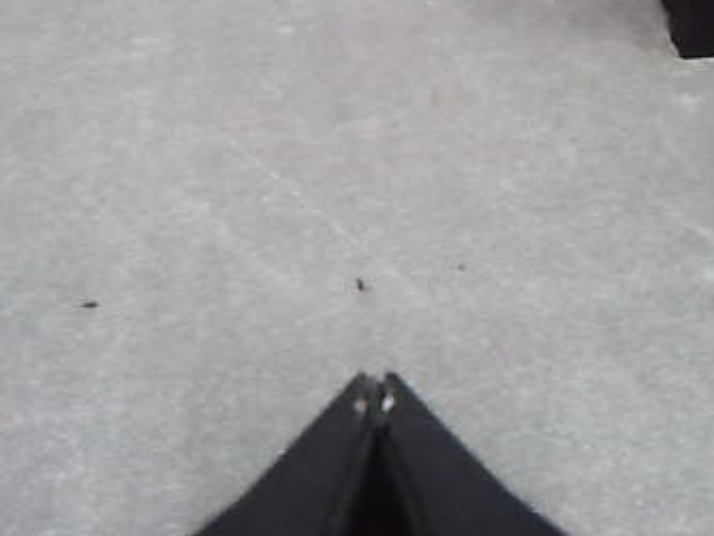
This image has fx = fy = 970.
depth of the spot at pixel (86, 468)
[millimetres] Leave out the unit. 222
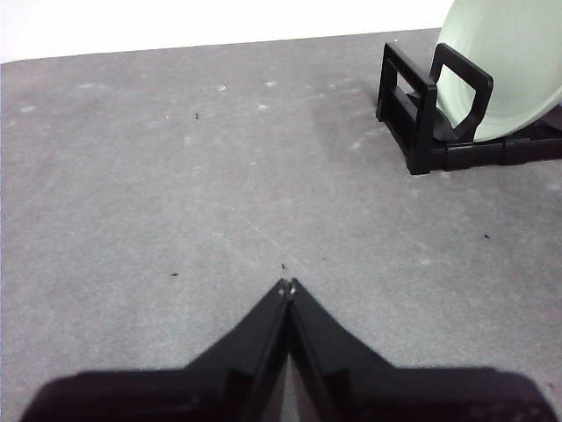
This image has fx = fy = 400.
depth of the spot at pixel (497, 113)
[millimetres] Leave out the unit. 348
